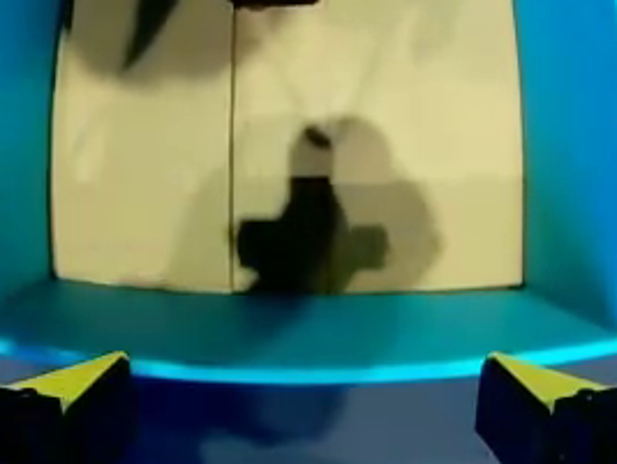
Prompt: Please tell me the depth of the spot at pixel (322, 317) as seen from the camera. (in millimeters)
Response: Maybe 289 mm.

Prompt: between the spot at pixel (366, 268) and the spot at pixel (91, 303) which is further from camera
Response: The spot at pixel (366, 268) is the more distant one.

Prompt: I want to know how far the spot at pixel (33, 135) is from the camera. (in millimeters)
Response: Roughly 309 mm.

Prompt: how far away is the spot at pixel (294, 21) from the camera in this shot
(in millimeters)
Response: It's roughly 326 mm from the lens.

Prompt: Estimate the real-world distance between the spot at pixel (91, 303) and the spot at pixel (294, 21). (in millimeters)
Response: About 239 mm apart.

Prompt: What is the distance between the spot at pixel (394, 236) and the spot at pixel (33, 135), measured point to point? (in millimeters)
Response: Close to 271 mm.

